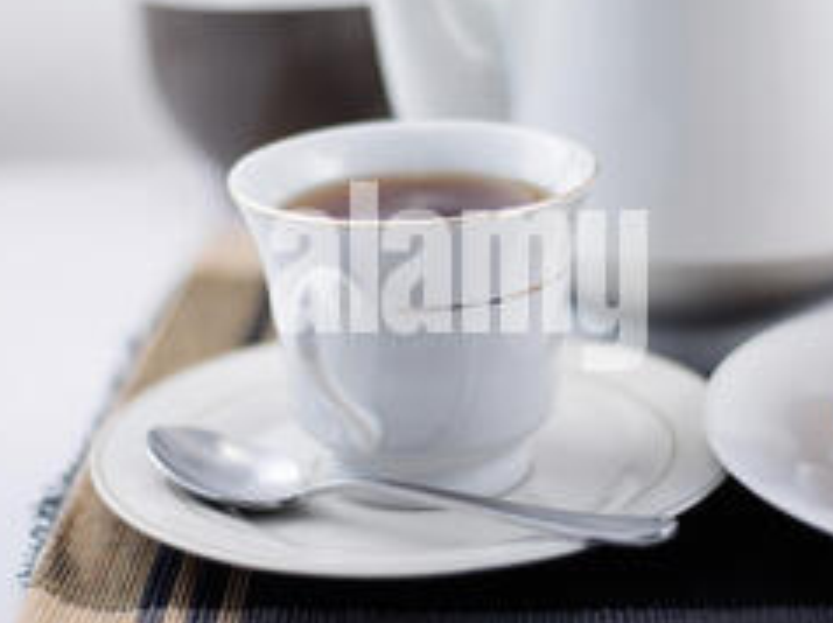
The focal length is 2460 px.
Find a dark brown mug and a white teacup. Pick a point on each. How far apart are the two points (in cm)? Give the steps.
Dark brown mug: pixel (257, 57), depth ≈ 77.5 cm
White teacup: pixel (421, 295), depth ≈ 56.5 cm
Offset across the image ≈ 9.4 cm
Depth offset = 77.5 − 56.5 = 21.0 cm
Distance = √(offset across the image² + depth offset²) = √(9.4² + 21.0²) = 23.0 cm
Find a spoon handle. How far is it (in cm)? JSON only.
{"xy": [523, 512], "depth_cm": 56.5}
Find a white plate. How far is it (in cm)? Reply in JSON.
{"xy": [351, 537], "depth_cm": 57.0}
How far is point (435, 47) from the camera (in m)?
0.661
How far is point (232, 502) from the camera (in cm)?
57.7
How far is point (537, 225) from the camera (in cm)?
57.2
